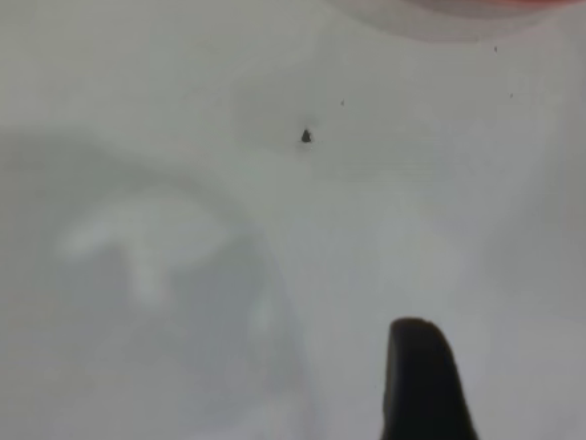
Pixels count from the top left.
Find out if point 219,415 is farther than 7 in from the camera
Yes.
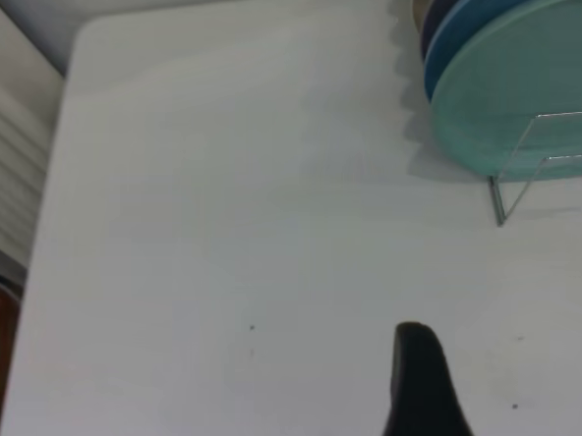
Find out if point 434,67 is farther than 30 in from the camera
No.
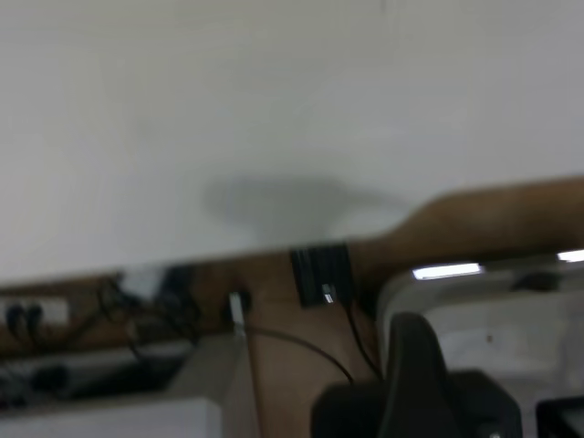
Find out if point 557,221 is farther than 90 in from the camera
No.
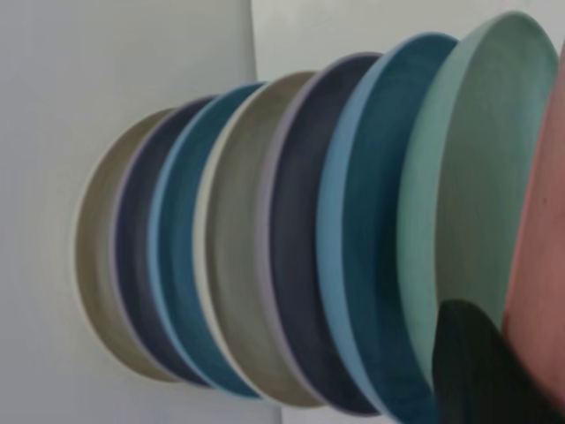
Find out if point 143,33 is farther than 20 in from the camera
No.
